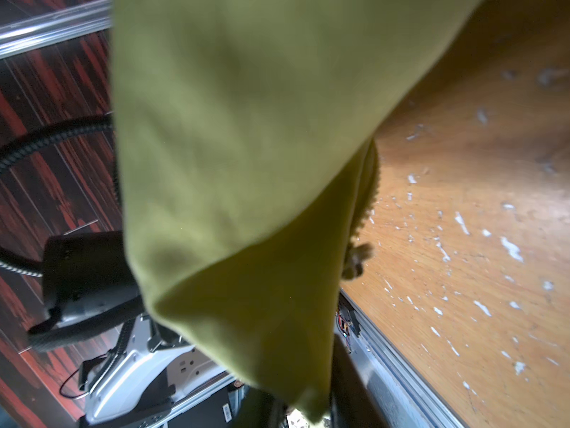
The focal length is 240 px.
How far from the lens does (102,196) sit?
2.313 feet

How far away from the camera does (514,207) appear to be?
0.306 feet

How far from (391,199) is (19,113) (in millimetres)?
905

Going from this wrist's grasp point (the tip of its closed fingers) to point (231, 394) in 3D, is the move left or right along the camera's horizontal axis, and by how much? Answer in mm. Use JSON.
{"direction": "left", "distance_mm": 21}

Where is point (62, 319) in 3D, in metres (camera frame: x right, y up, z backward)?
(-0.144, -0.064, -0.167)

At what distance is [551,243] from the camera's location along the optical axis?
8.6 cm

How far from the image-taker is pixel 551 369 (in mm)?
107

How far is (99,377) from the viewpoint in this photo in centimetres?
31.0

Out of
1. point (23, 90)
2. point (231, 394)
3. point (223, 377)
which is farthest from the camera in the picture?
point (23, 90)

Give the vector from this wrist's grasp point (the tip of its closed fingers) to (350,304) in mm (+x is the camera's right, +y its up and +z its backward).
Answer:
(120, -112, -353)

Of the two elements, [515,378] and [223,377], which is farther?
[223,377]

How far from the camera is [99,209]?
2.325 ft

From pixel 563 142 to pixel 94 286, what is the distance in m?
0.250

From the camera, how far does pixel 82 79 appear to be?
2.163ft

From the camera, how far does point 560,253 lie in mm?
84

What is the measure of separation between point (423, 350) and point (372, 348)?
0.635 ft

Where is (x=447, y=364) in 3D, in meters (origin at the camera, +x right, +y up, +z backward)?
(0.142, -0.122, -0.199)

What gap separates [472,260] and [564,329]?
0.139ft

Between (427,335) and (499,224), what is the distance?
0.503 feet

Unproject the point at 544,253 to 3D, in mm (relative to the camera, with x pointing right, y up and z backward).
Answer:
(106, -15, -89)

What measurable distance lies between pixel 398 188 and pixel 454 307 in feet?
0.285

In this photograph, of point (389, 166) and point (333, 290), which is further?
point (389, 166)

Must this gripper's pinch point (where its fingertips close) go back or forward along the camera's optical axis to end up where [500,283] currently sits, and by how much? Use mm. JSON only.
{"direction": "forward", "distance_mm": 21}

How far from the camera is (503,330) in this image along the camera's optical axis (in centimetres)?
12.6

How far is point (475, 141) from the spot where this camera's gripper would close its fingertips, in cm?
11.1

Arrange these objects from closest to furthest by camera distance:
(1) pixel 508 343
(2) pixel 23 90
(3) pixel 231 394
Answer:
1. (3) pixel 231 394
2. (1) pixel 508 343
3. (2) pixel 23 90
